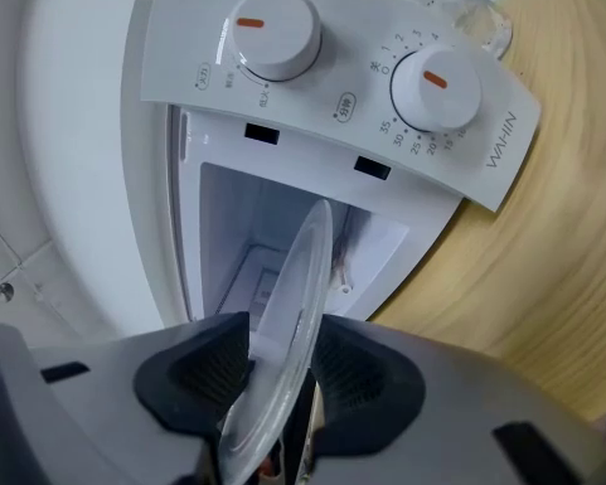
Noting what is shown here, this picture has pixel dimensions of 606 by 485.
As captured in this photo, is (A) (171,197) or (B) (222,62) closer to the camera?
(B) (222,62)

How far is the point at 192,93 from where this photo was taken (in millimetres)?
71

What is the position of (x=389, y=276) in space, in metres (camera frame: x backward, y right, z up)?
(-0.174, 0.082, -0.033)

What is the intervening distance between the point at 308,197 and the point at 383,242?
0.881 feet

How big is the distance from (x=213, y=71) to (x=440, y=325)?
225mm

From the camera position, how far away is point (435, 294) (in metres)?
0.150

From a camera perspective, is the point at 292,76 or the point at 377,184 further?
the point at 377,184

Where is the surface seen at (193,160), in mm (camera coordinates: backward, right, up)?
(-125, -85, 63)

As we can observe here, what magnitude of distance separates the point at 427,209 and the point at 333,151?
8.4 centimetres

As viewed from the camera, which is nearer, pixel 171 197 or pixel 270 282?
pixel 171 197

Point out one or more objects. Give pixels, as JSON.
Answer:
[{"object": "plate", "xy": [286, 313]}]

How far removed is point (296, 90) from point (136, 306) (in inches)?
70.43

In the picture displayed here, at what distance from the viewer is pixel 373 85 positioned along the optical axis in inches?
2.60

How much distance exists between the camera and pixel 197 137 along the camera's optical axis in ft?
0.374

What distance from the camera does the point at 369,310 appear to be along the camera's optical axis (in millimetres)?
207

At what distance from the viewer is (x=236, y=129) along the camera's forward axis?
4.34 inches

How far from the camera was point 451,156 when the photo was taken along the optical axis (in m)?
0.081

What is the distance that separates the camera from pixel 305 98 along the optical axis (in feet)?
0.237
